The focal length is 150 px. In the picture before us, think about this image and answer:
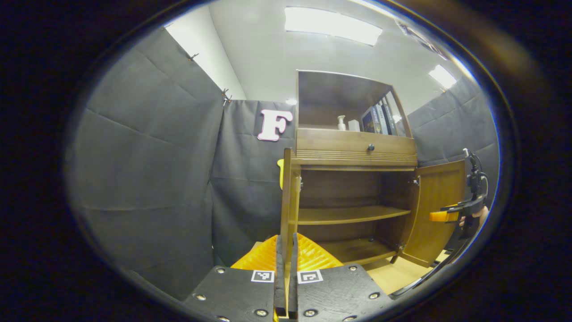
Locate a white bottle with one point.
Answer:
(341, 121)

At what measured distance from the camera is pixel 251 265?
2.67 inches
